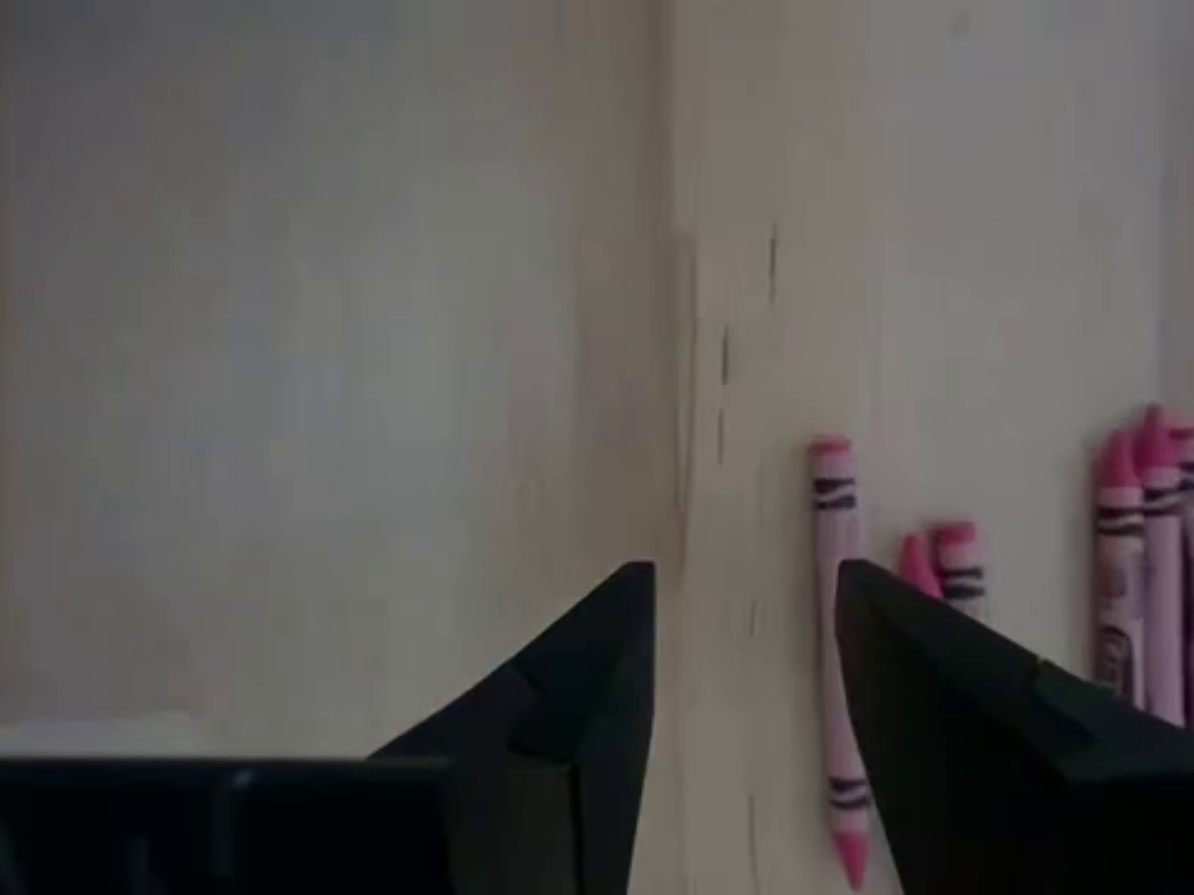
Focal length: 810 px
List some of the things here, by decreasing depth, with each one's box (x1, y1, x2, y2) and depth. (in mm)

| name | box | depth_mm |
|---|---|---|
| pink crayon | [1134, 405, 1187, 726] | 176 |
| pink crayon | [1094, 433, 1147, 709] | 173 |
| pink crayon | [933, 520, 988, 622] | 167 |
| pink crayon | [811, 438, 873, 890] | 166 |

